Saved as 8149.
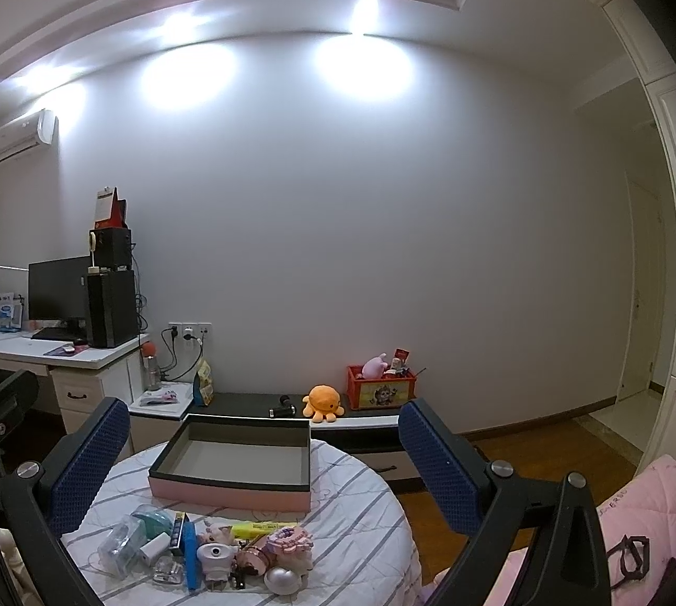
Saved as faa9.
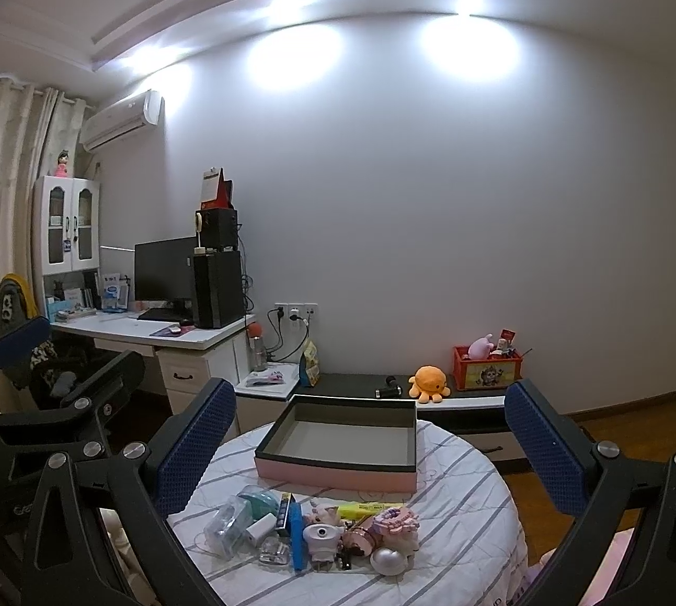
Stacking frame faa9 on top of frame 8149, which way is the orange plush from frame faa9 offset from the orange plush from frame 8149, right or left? right
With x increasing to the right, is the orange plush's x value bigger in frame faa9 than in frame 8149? yes
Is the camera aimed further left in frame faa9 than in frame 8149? yes
